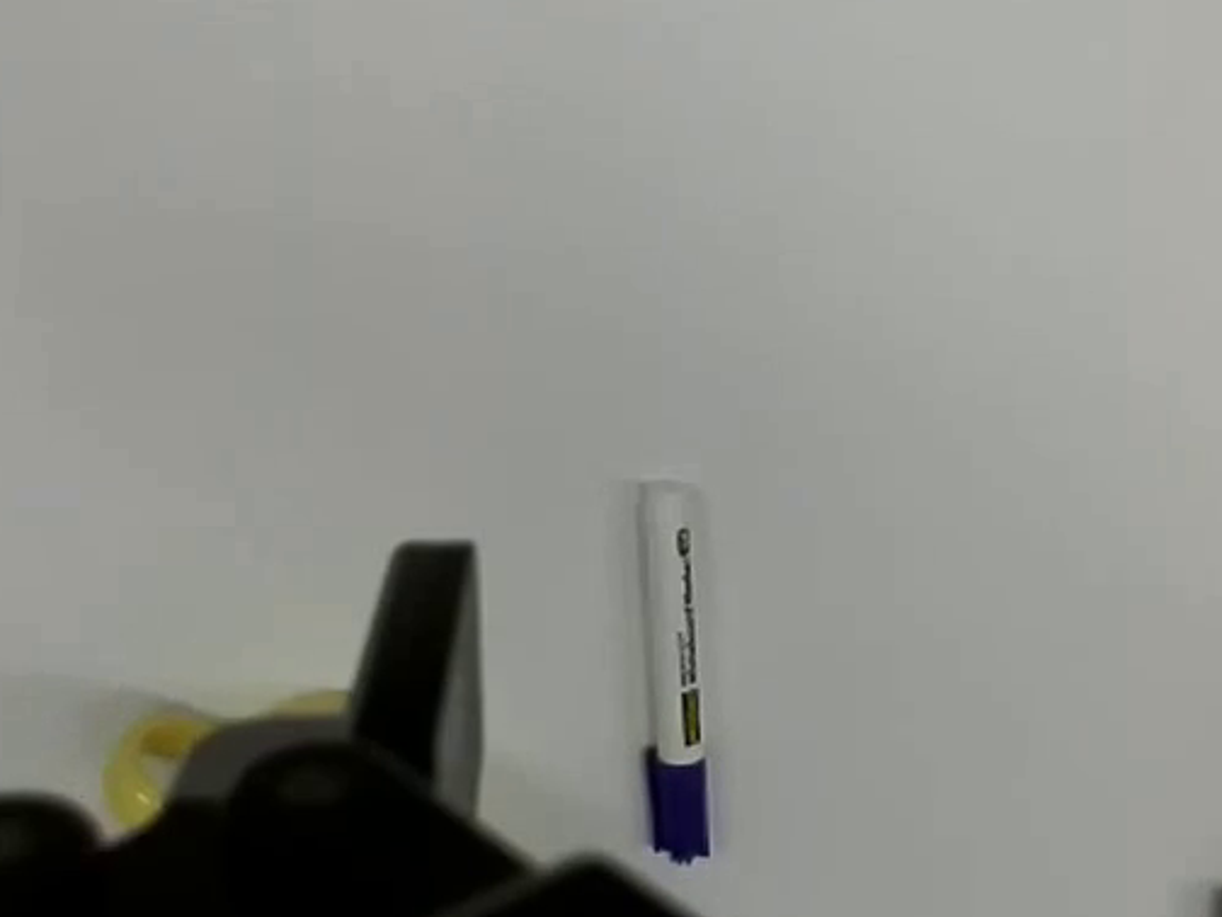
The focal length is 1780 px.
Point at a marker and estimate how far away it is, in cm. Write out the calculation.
Position in the image: (672, 503)
Opposite edges: (670, 483), (680, 861)
Span in pixels = √((680 − 670)² + (861 − 483)²) = 378 px
Physical span ≈ 13.0 cm
Distance = focal length × physical span / span in pixels = 1780 × 13.0 / 378 = 61.2 cm
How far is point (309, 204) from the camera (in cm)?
54.1
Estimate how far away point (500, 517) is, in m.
0.572
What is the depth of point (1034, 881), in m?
0.620
